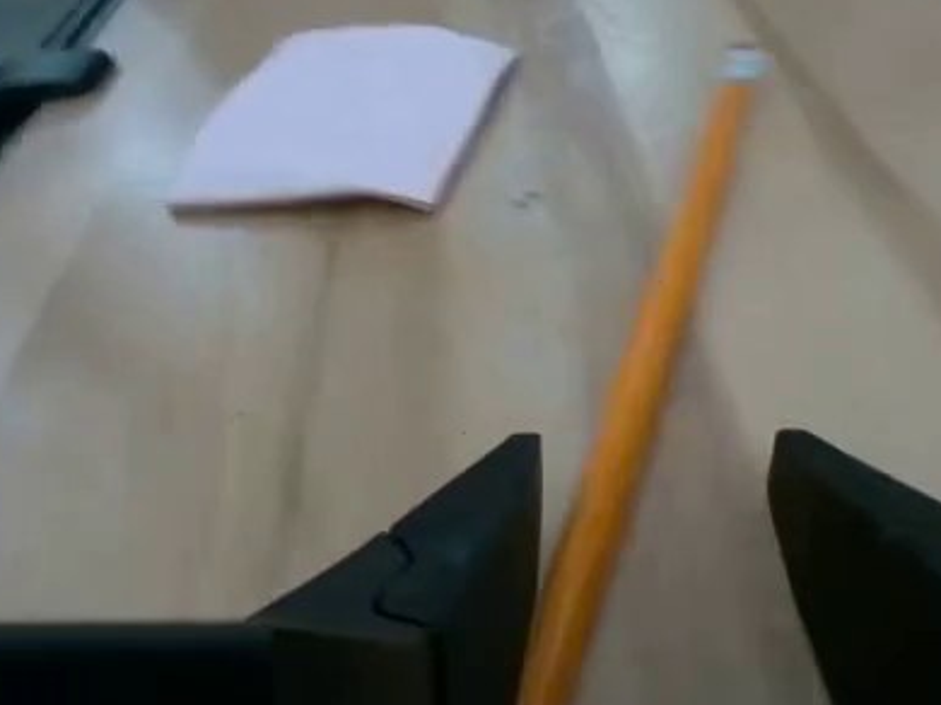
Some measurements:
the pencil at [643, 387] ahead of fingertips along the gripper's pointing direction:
1.7 centimeters
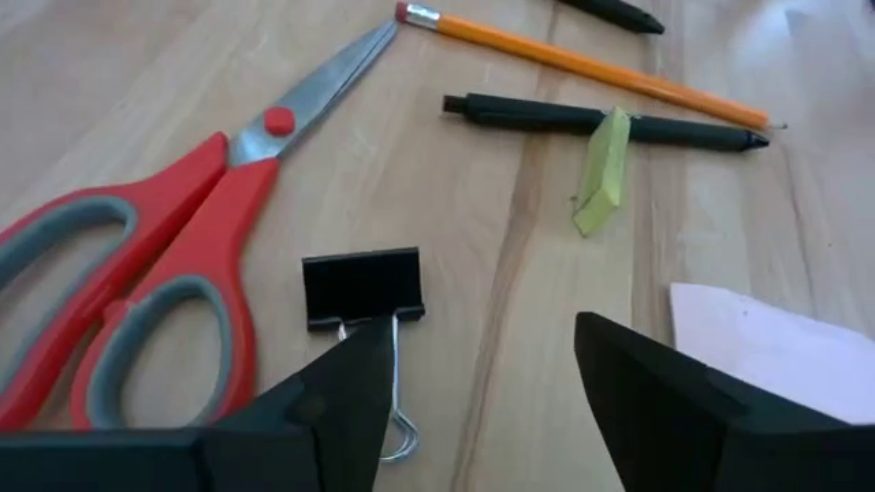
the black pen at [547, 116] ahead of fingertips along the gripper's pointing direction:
8.6 centimeters
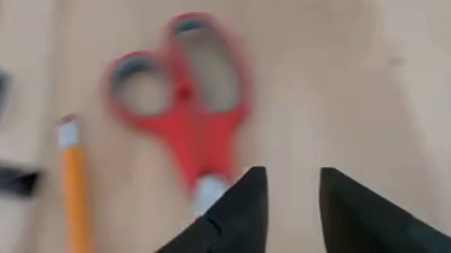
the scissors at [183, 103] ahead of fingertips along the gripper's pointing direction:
9.4 centimeters
